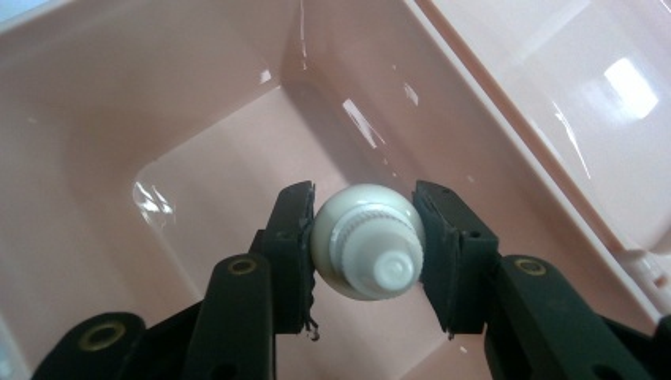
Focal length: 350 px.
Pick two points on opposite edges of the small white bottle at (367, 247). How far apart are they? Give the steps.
True size ≈ 2.8 cm
Endpoints: (367, 184), (367, 300)
Apparent size = 300 − 184 = 116 px
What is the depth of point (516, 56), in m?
0.27
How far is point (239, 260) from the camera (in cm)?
7.1
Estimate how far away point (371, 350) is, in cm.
21.9
